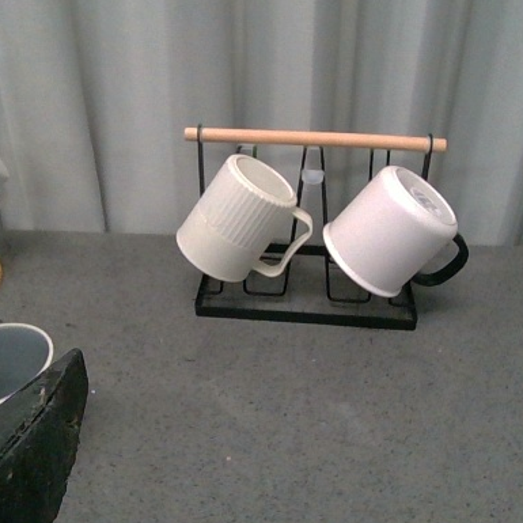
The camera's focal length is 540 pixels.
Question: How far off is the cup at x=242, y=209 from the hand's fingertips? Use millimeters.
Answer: 375

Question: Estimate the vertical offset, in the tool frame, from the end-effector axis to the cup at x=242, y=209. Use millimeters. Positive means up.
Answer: -142

